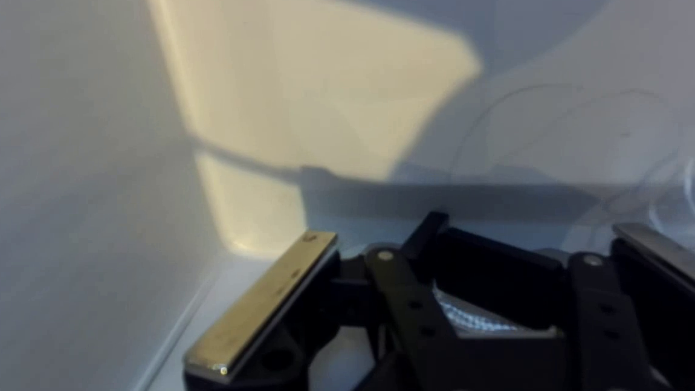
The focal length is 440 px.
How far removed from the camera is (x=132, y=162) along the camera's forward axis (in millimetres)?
141

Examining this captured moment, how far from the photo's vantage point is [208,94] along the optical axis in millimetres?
153

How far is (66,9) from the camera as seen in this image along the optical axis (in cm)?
11.7

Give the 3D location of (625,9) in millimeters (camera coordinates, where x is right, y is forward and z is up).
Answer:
(77, 120, 51)

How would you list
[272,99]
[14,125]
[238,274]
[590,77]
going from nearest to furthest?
[14,125] < [590,77] < [272,99] < [238,274]

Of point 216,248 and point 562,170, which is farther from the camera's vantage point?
point 216,248

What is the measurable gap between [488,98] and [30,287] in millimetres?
137

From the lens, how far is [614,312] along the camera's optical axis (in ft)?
0.294

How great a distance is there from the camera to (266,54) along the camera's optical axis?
143 mm

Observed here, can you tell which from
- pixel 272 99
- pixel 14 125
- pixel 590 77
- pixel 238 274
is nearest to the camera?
pixel 14 125

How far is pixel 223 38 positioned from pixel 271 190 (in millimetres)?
56

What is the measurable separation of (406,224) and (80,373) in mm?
112

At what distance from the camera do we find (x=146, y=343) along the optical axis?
0.149 m

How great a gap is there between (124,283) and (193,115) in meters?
0.060

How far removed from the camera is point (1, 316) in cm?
10.6

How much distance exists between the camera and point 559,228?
15.8cm

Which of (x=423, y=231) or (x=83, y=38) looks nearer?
(x=83, y=38)

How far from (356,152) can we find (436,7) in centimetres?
5.4

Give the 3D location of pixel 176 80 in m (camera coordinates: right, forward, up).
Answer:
(-0.058, 0.152, 0.039)

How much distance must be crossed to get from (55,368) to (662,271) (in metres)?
0.160

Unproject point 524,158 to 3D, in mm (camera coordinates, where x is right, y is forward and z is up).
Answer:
(59, 147, 12)

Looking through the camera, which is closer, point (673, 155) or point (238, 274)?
point (673, 155)

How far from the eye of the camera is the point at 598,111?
0.135 meters
